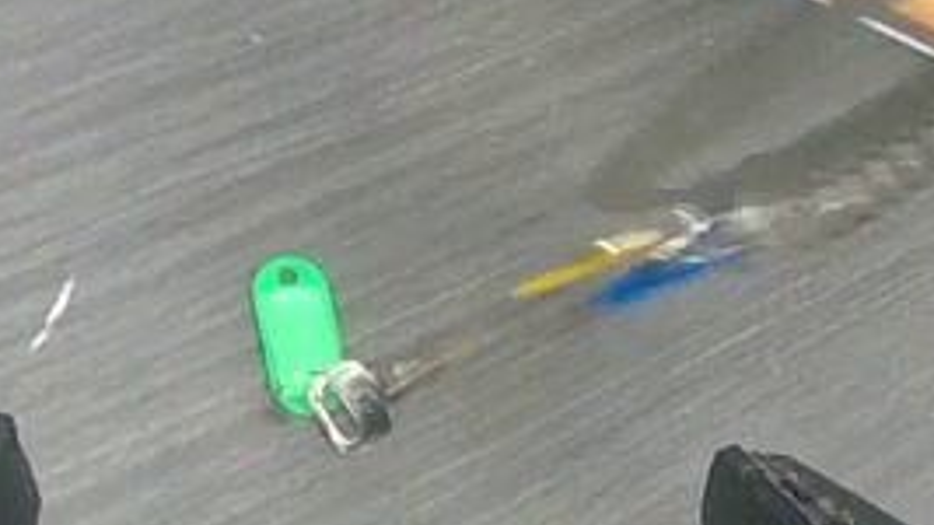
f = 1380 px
Question: Can the hand, opened 4 centimetres, get around the green key?
Answer: Yes

Question: How long is the green key at its longest point? Roughly is fine. Spell it out.
Answer: Four centimetres

Question: Tell me the distance between the camera and the green key. Roughly is fine. Spell it out.
Answer: Thirty-nine centimetres

